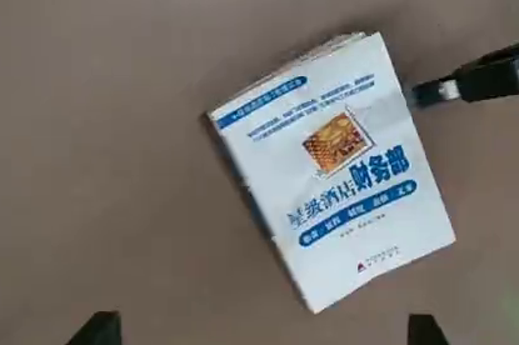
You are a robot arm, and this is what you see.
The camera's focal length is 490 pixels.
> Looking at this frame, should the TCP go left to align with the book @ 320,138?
nope
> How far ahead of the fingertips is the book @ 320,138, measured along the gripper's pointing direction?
12.1 in
